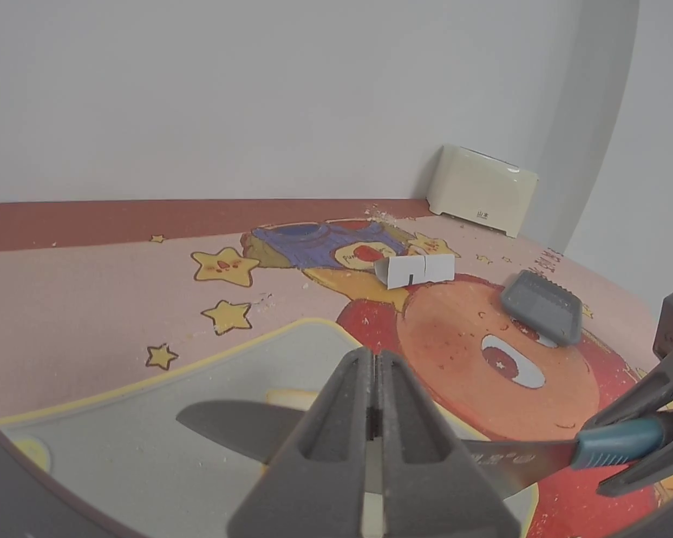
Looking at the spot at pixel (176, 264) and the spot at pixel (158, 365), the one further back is the spot at pixel (176, 264).
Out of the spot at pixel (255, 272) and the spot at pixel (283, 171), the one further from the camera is the spot at pixel (283, 171).
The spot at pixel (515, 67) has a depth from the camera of fifty-eight centimetres.
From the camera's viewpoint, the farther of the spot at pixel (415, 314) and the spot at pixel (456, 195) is the spot at pixel (456, 195).
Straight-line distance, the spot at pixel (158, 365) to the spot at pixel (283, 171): thirty-three centimetres.
